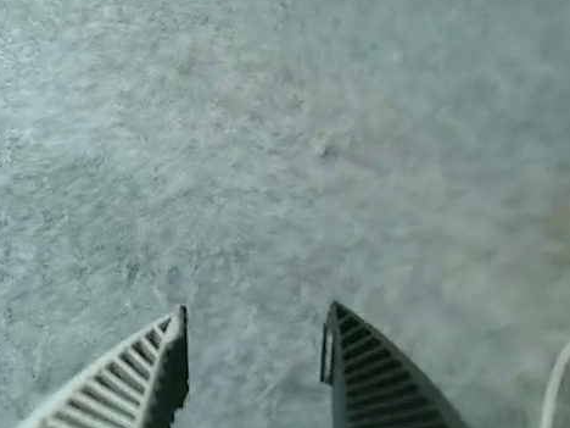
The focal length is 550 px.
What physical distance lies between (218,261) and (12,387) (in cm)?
8.5

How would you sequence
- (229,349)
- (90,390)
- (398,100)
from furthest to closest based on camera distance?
(398,100) > (229,349) > (90,390)

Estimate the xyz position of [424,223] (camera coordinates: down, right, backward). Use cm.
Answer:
(0.4, 5.7, -23.2)

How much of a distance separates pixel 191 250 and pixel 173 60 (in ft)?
0.376

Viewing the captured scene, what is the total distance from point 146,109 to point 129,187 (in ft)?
0.156

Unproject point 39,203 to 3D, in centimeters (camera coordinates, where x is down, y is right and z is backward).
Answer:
(-0.5, -10.2, -22.3)

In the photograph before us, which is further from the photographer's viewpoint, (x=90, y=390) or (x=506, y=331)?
(x=506, y=331)

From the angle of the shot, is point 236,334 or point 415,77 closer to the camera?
point 236,334

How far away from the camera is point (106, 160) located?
0.787 ft

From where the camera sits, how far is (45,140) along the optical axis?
243 millimetres

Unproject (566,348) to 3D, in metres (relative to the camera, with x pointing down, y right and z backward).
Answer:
(0.048, 0.101, -0.206)

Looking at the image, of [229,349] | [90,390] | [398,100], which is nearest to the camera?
[90,390]

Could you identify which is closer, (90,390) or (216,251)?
(90,390)

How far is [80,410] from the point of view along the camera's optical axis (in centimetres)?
9.1

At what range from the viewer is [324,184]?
0.241m

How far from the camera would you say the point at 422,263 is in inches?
8.71

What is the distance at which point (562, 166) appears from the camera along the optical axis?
0.255 metres

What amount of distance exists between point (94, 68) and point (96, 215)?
0.091m

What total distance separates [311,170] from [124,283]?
3.73 inches

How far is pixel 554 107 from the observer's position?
10.91 inches

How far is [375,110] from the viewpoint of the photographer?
0.269m

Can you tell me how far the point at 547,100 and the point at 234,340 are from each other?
0.640ft

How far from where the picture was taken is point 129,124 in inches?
9.97
